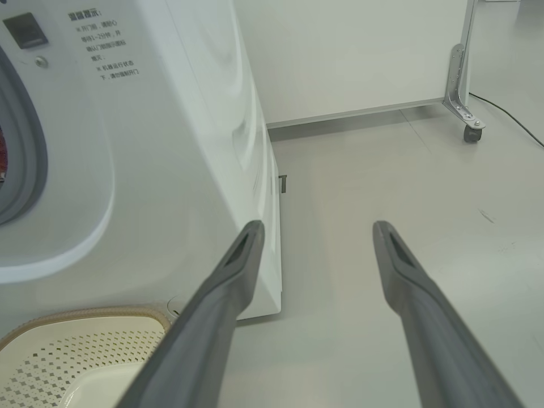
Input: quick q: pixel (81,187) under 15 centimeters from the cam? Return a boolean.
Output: False
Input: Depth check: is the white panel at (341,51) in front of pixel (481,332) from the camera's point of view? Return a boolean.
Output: False
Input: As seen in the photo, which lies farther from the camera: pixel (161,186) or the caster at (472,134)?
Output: The caster at (472,134).
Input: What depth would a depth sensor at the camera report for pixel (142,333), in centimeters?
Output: 39.8 centimeters.
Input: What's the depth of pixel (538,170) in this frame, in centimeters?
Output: 56.1 centimeters.
